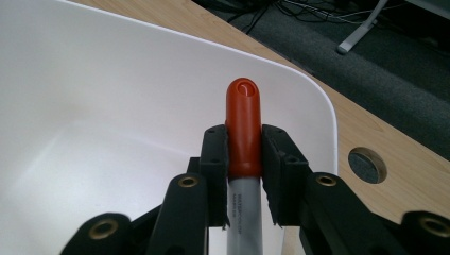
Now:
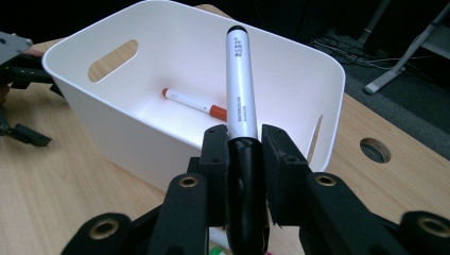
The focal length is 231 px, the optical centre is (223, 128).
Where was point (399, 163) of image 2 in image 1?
[397, 178]
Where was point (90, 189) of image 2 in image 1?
out of view
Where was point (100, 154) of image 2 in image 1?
out of view
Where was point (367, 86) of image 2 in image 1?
[340, 45]
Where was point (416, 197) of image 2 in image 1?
hidden
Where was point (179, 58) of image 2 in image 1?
[77, 78]
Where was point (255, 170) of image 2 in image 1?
moved
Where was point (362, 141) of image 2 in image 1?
[350, 152]
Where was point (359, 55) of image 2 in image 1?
[329, 11]
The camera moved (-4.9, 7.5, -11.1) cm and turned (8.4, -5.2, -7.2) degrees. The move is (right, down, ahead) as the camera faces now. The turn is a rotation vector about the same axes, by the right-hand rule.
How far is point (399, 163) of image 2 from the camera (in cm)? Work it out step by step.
Match in image 1: (397, 178)
Lens distortion: small
With the camera's turn undone = (397, 178) rotated by (-8.4, 5.2, 7.2) degrees = (432, 247)
Shift in y = 247 - 163 = 84 px
Pixels from centre = 247 - 128 = 119 px
Depth = (focal length * move down - pixels from centre * move ahead) / shift = (231 * 7.5 - 119 * (-11.1)) / 84 = (1732.5 - (-1320.9)) / 84 = 3053.4 / 84 = 36.4 cm
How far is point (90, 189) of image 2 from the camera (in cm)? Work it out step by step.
Match in image 1: out of view, so can't triangulate
Depth ≈ 28.0 cm
